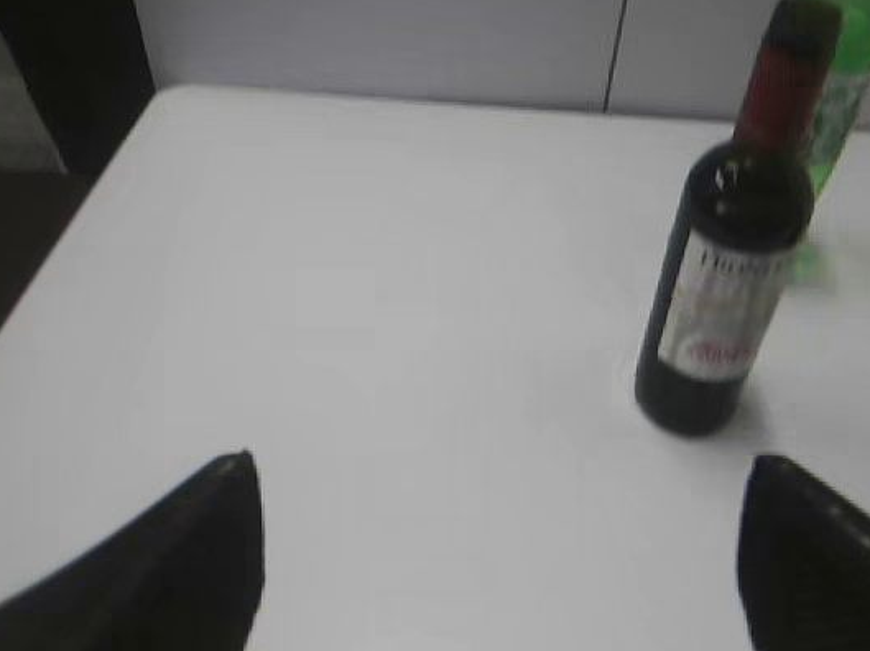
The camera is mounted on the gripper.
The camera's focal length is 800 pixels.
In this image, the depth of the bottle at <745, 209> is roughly 36 cm.
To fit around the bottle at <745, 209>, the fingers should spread 6 cm.
